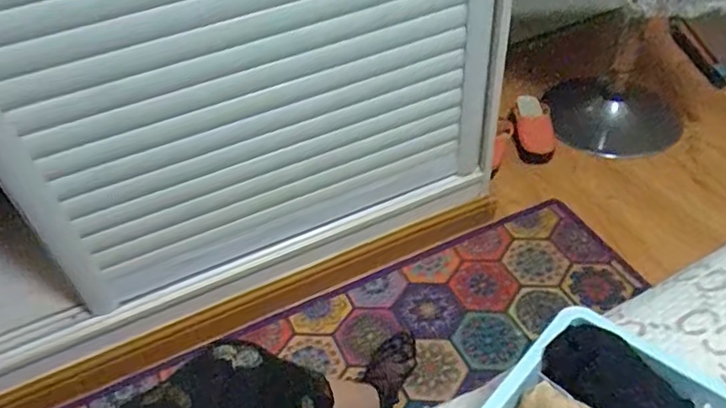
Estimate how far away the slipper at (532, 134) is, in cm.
142.4
